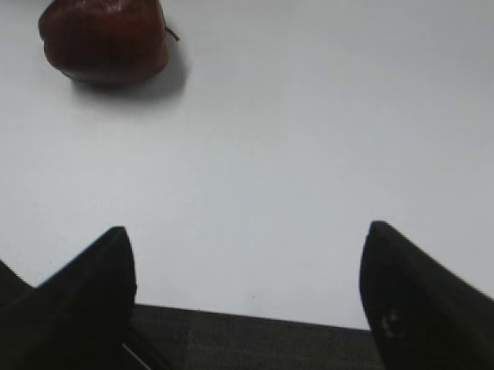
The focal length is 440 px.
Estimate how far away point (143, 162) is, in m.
0.310
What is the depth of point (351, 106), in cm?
33.4
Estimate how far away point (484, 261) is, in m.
0.309
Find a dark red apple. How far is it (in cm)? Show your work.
Location: (107, 29)
Endpoints: (48, 62), (161, 8)
Size in the image = √((161 - 48)² + (62 - 8)²) = 125 px
Actual size ≈ 8.2 cm
Distance from the camera = focal length × actual size / size in the image = 440 × 8.2 / 125 = 28.9 cm
